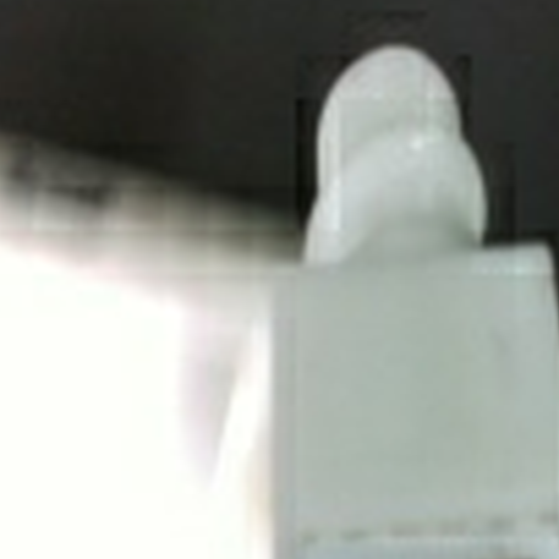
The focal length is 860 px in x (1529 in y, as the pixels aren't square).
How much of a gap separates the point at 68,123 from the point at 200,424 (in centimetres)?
5.2

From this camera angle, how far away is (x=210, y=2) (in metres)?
0.213

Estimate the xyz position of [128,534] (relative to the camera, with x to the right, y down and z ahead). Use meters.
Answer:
(-0.039, 0.038, 0.233)

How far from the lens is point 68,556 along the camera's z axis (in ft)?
0.772

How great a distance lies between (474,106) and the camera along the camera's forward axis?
21.3cm

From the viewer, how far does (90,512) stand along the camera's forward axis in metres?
0.233

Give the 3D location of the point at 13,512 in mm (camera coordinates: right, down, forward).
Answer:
(-68, 34, 234)

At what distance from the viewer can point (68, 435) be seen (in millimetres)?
229

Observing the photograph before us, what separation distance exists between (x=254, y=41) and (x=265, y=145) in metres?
0.014

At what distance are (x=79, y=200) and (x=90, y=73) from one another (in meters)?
0.017

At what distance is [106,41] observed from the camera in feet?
0.710

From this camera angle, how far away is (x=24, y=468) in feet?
0.760

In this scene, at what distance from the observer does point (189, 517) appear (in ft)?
0.757

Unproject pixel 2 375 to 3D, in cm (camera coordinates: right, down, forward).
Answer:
(-6.8, 1.4, 22.7)

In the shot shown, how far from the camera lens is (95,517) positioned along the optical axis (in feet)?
0.765
